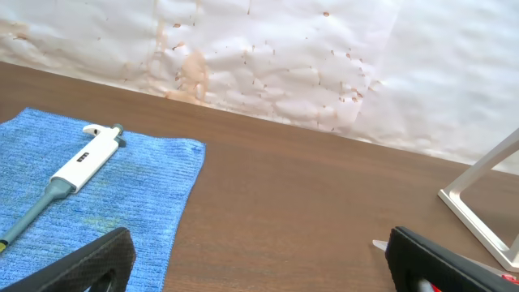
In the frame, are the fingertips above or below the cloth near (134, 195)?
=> below
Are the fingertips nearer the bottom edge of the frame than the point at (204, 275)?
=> no
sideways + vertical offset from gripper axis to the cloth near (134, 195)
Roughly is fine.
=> 16 centimetres left and 12 centimetres down
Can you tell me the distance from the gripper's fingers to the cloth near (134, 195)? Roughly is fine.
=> around 27 centimetres
